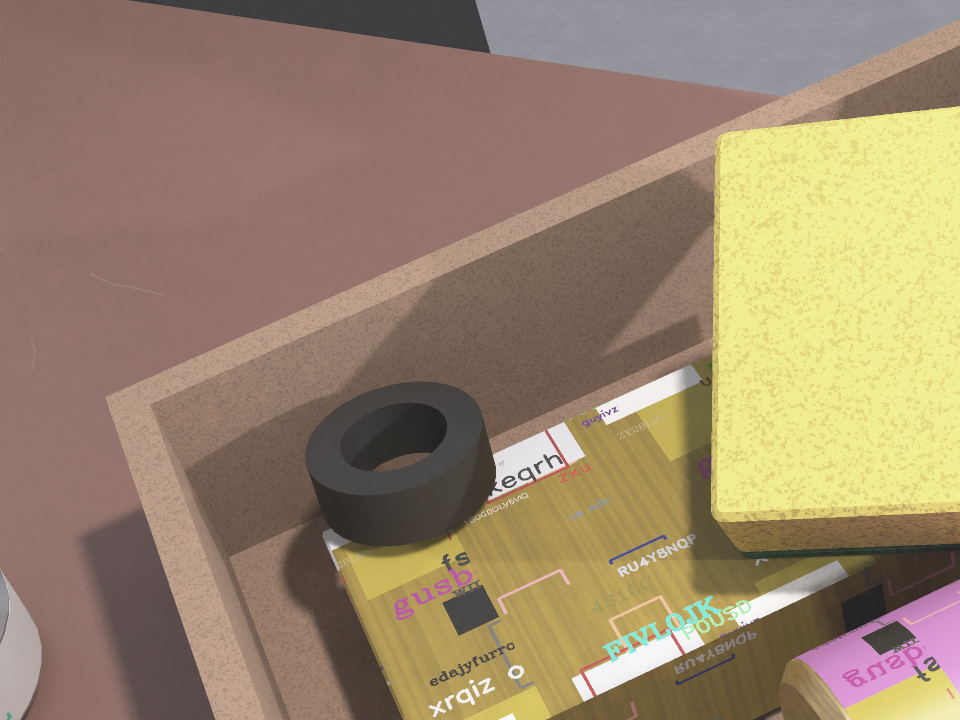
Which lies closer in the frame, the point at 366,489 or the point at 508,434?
the point at 366,489

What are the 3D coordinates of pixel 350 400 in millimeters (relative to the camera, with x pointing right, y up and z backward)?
(-39, -12, -578)

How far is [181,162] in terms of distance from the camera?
79.1 cm

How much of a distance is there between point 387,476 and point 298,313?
0.070 m

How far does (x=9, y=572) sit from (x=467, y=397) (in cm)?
18.3

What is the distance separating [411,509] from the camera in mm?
541

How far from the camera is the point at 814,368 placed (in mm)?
493

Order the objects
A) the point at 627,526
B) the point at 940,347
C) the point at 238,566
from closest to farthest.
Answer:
1. the point at 940,347
2. the point at 627,526
3. the point at 238,566

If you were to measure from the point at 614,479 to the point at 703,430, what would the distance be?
30mm

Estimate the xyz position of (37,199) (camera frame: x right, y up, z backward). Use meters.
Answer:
(-0.183, 0.066, -0.797)

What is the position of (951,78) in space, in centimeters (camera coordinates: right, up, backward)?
(14.9, 8.9, -60.9)

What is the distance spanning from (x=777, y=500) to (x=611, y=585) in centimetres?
6.2

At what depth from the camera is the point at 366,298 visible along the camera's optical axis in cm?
58.4

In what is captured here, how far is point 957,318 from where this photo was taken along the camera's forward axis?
485 mm

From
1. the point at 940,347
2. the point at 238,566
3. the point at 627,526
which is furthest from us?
the point at 238,566

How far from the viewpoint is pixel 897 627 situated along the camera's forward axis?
45.6 centimetres

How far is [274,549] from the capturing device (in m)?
0.620

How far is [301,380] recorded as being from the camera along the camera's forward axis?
0.589 metres

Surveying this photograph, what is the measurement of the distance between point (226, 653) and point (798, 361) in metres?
0.165

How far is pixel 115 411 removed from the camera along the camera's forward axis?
0.575 m

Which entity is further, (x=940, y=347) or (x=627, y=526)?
(x=627, y=526)

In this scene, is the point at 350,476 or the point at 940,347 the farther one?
the point at 350,476

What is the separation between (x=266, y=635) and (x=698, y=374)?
15.5 cm
